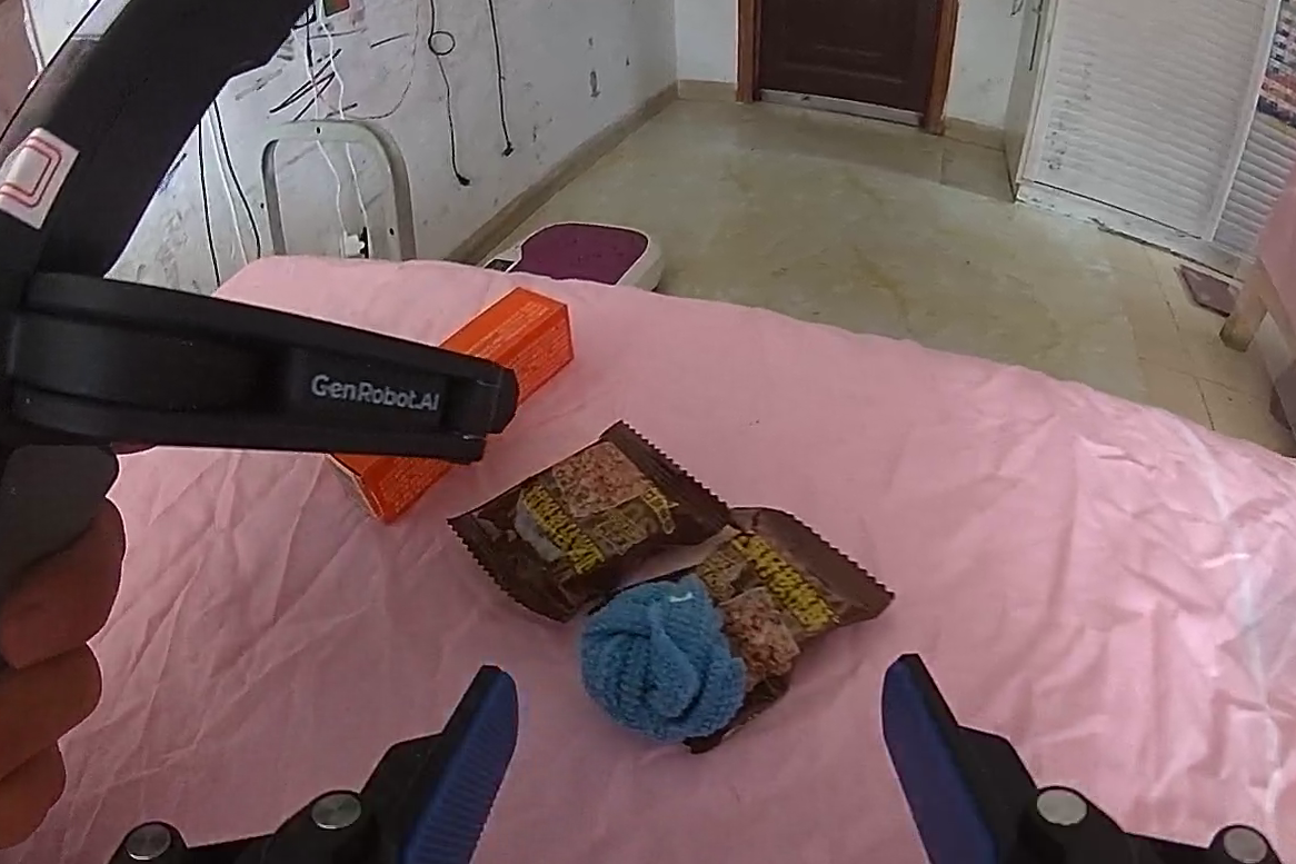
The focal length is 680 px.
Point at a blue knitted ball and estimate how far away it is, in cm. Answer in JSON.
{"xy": [656, 657], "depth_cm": 12.4}
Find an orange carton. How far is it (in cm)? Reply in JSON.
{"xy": [526, 336], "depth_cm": 20.6}
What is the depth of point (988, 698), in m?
0.144
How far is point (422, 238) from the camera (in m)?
1.445
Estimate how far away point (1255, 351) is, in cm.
149.3
